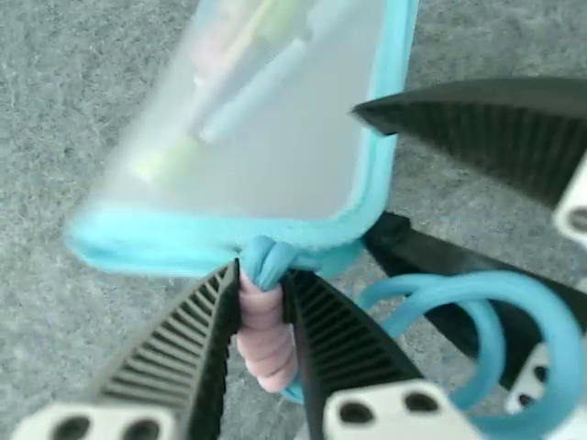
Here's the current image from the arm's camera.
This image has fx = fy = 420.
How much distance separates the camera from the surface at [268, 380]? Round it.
0.14 m.
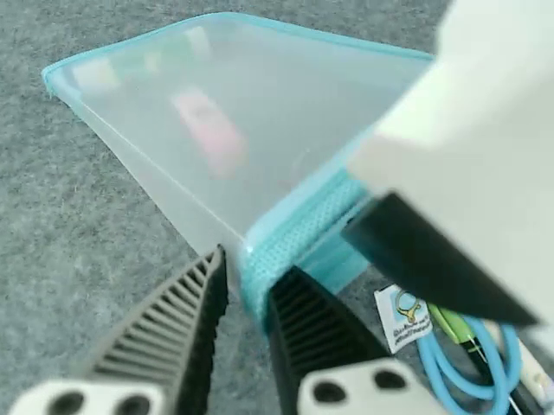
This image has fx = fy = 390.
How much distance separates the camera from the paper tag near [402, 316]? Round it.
0.18 m.
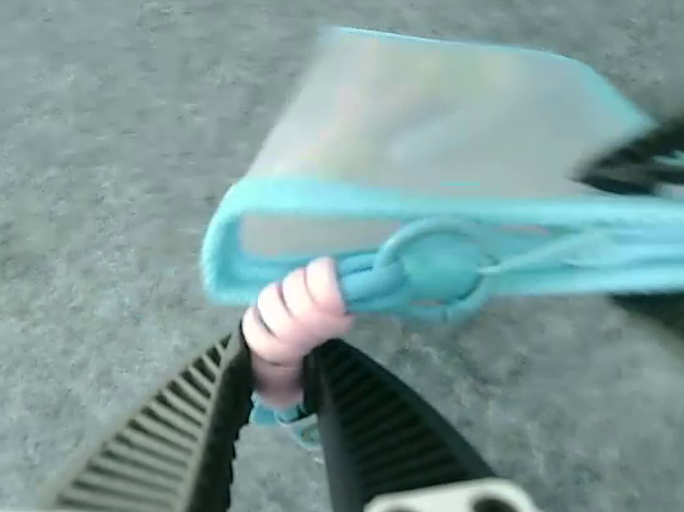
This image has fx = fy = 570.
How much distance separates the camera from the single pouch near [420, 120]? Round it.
0.23 m.
